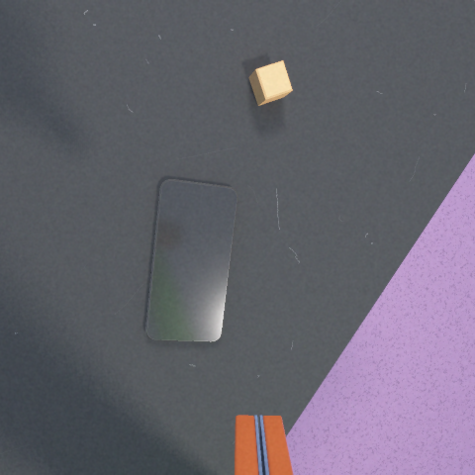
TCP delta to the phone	51mm left, then 25mm up, then 237mm forward
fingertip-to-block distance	294mm
